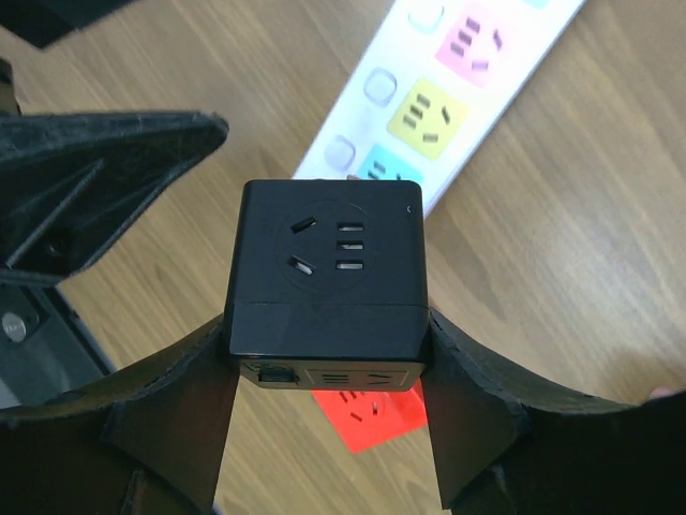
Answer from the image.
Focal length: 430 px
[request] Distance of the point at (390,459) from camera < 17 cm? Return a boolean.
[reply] False
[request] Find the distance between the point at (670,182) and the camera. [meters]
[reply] Around 0.22 m.
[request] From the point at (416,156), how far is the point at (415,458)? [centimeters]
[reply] Around 22 cm.
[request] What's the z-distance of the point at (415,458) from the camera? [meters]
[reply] Around 0.31 m.
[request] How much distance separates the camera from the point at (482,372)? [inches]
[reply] Around 3 in.
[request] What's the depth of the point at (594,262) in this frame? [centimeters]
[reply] Around 24 cm.
